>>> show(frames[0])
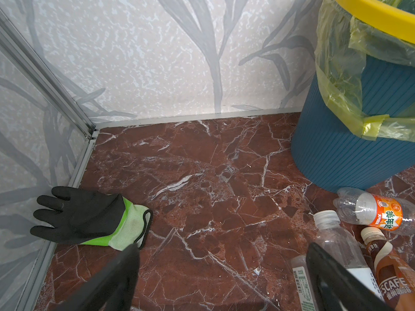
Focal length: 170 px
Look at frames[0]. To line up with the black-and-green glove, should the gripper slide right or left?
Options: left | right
left
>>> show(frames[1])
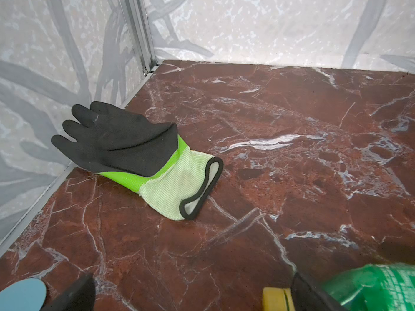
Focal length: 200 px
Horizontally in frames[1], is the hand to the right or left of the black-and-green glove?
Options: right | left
right
